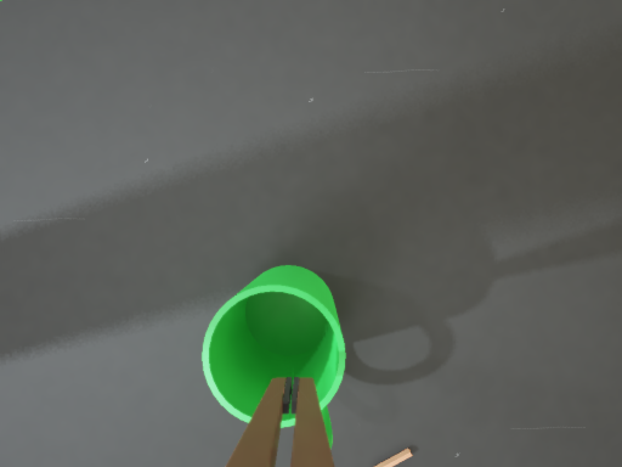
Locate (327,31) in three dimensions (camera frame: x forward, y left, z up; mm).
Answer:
(245, -12, 145)

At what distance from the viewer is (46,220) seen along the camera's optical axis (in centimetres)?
25.0

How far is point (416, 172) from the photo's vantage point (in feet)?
0.806

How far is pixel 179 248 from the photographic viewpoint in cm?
24.9

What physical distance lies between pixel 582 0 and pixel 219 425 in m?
0.400

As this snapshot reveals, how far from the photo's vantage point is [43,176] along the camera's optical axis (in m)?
0.249

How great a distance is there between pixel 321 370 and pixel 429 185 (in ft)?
0.481

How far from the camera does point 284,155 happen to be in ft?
0.809

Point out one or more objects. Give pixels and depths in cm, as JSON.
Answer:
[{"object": "mug", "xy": [275, 342], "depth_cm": 24.4}]

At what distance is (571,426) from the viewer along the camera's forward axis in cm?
24.6

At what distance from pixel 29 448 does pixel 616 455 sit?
1.400 ft

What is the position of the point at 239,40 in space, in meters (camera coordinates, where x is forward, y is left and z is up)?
(0.246, 0.051, 0.139)

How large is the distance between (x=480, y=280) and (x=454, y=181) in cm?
7.3

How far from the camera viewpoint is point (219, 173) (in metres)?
0.248

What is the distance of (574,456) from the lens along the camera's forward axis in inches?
9.70
